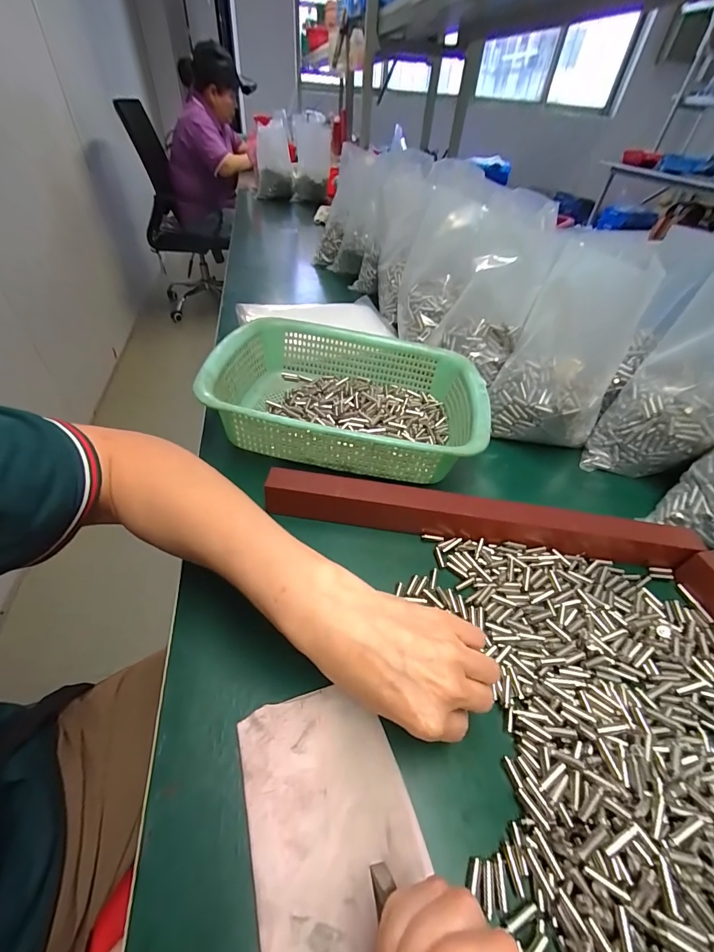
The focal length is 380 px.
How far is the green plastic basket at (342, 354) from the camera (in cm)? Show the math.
Endpoints: (197, 373), (491, 429)
Real size ≈ 35.1 cm
Size in the image = √((491 − 197)² + (429 − 373)²) = 299 px
Depth = focal length × real size ÷ size in the image = 380 × 35.1 ÷ 299 = 44.6 cm
